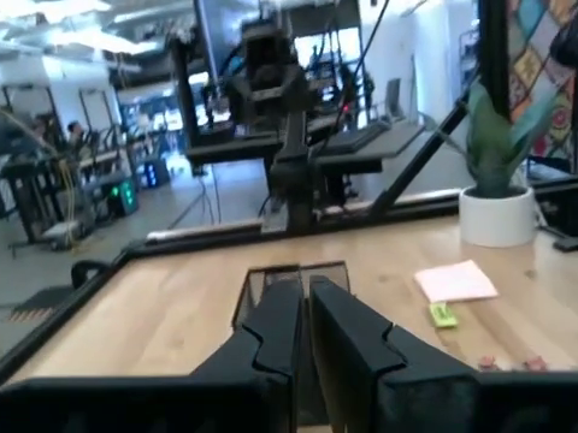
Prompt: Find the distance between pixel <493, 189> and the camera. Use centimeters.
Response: 59.0 centimeters

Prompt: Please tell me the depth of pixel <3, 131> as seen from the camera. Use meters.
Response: 4.585 meters

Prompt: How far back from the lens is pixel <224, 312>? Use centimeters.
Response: 52.8 centimeters

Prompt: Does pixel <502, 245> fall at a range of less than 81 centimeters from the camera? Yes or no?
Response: Yes

